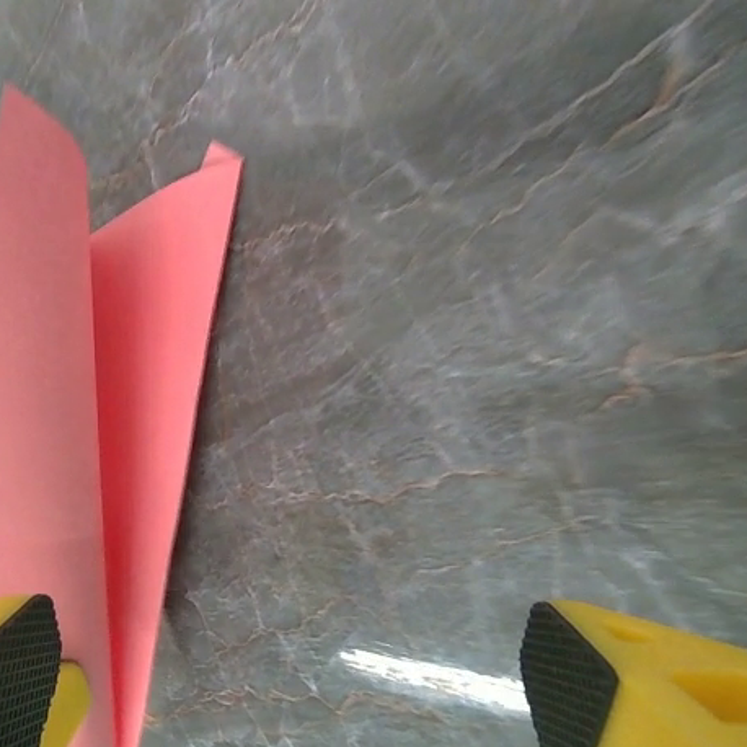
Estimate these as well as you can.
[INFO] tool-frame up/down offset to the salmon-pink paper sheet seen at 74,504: down by 0.032 metres
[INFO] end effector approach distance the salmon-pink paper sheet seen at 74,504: 0.073 metres
